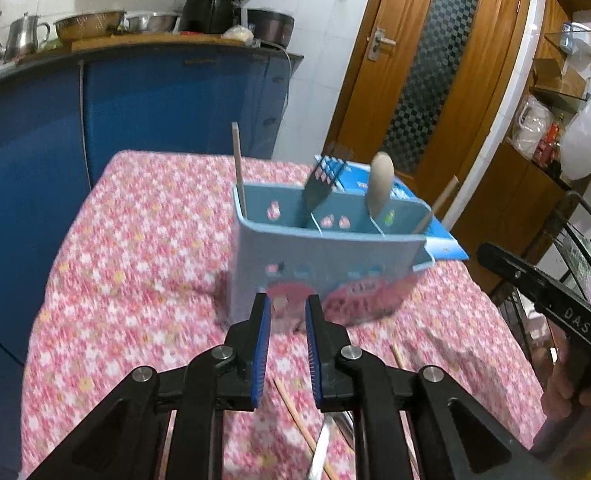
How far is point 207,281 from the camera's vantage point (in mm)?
247

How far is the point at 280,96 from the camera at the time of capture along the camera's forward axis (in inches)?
49.52

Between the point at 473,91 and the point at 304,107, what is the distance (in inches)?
38.82

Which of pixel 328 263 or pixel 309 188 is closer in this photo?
pixel 328 263

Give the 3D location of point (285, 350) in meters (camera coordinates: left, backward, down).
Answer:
(0.008, -0.212, 0.094)

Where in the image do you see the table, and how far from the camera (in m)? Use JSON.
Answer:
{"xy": [129, 249], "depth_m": 0.242}

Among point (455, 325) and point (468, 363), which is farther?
point (455, 325)

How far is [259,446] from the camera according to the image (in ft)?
0.48

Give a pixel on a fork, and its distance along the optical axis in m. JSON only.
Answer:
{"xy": [322, 182], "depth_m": 0.209}

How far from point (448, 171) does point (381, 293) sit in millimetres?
1441

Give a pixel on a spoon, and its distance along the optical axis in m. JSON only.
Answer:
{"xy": [380, 180], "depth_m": 0.217}

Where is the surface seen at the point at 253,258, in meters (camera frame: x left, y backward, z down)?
(0.027, -0.168, 0.012)

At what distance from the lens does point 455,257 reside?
38.6cm

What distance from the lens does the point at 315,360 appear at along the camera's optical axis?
0.271 feet

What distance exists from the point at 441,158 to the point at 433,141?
4.59 inches

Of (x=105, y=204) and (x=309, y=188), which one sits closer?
(x=309, y=188)

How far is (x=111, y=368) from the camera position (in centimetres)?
15.3

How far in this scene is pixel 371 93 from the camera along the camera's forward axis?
3.811 ft

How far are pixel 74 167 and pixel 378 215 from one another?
533 mm

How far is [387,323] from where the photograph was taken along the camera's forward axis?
258 millimetres
